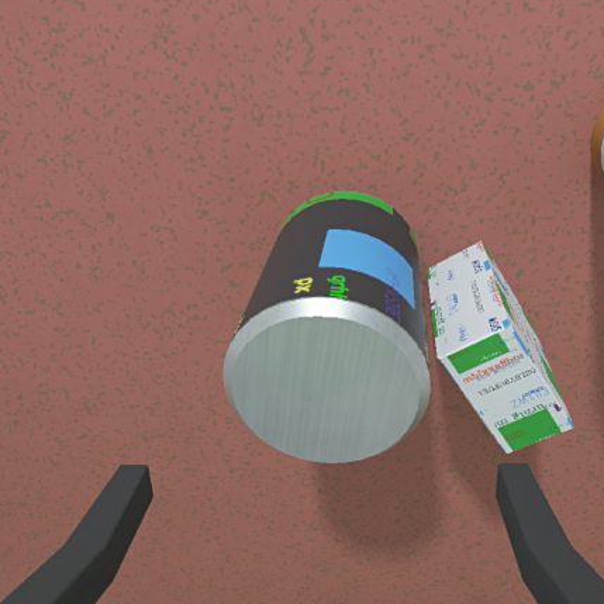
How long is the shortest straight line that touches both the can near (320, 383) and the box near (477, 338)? 0.6 centimeters
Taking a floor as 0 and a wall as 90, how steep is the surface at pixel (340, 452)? 0°
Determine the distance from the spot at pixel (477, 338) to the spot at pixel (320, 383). 6.7 centimeters
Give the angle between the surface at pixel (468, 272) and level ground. 90°
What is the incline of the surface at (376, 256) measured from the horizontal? 90°
